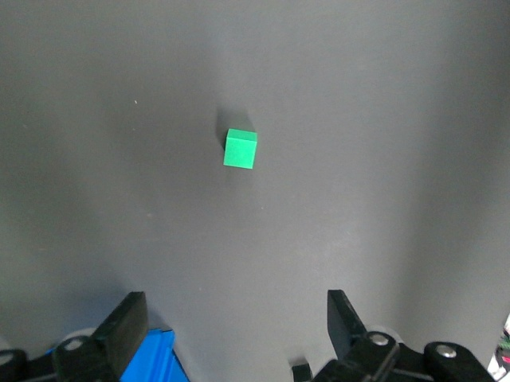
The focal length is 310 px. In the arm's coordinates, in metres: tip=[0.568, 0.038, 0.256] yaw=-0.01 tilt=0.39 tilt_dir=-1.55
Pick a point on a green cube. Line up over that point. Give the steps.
Green cube: at (241, 142)
Going straight down, the gripper lands at: (245, 158)
Error right in the image: about -0.004 m
Error up in the image: about 0.019 m
Image right, in the arm's axes = (cos(yaw), sin(yaw)) = (cos(-0.01), sin(-0.01)) = (1.000, -0.010)
Image up, in the arm's axes = (-sin(yaw), cos(yaw)) = (0.010, 1.000)
Move = error right * image right + error up * image up = -0.004 * (1.000, -0.010) + 0.019 * (0.010, 1.000) = (-0.004, 0.019) m
Target = tip + move = (0.568, 0.038) + (-0.004, 0.019) = (0.564, 0.057) m
Length of the move = sqrt((-0.004)^2 + 0.019^2) = 0.019 m
Lined up before the move (within 0.02 m)? 0.019 < 0.02, so yes
